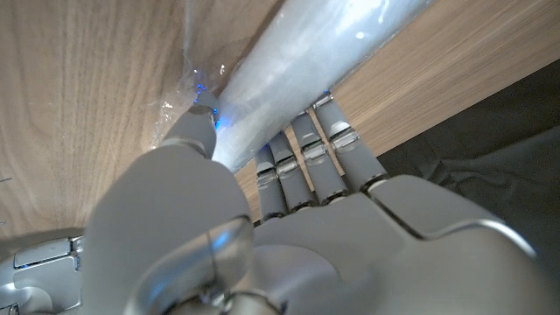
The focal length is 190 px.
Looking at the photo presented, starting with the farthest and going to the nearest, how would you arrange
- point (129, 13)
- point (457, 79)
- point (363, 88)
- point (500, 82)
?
point (500, 82)
point (457, 79)
point (363, 88)
point (129, 13)

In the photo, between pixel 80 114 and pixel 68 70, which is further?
pixel 80 114

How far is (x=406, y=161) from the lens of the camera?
34.1cm

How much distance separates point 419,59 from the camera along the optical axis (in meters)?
0.18

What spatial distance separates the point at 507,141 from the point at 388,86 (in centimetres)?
20.7

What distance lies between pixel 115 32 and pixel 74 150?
4.42 inches

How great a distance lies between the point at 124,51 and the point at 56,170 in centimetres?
14.1

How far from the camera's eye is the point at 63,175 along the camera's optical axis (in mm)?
179

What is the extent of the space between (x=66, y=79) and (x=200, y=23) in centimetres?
8.2

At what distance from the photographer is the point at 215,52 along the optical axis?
12.1 centimetres

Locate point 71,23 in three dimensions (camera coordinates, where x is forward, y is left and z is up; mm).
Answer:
(91, 95, 60)

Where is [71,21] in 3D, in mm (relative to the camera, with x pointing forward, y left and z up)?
(90, 95, 60)

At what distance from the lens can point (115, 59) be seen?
109mm

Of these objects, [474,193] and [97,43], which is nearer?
[97,43]

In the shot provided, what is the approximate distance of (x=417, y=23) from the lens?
0.14 meters

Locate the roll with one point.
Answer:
[305,74]

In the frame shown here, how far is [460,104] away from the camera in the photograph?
28.1 cm

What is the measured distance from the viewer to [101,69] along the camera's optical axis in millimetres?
111
